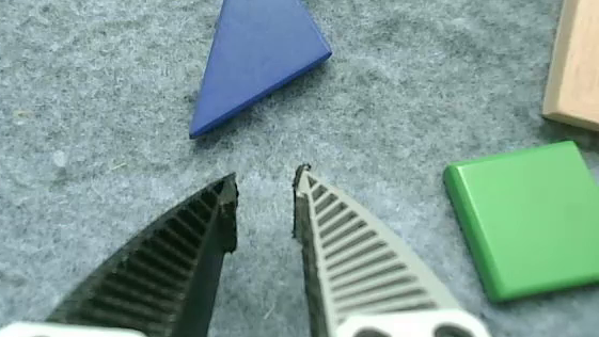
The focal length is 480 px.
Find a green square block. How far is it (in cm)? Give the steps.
Location: (530, 214)
Edge pixels: (514, 152), (542, 293)
Apparent size = sqrt((542 - 514)**2 + (293 - 152)**2) = 144 px
Actual size ~ 3.6 cm
Depth = focal length * actual size / apparent size = 480 * 3.6 / 144 = 12.0 cm
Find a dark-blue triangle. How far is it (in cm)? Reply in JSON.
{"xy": [257, 32], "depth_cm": 13.8}
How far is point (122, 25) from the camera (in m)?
0.150
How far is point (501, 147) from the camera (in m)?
0.137
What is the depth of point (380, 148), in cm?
13.9
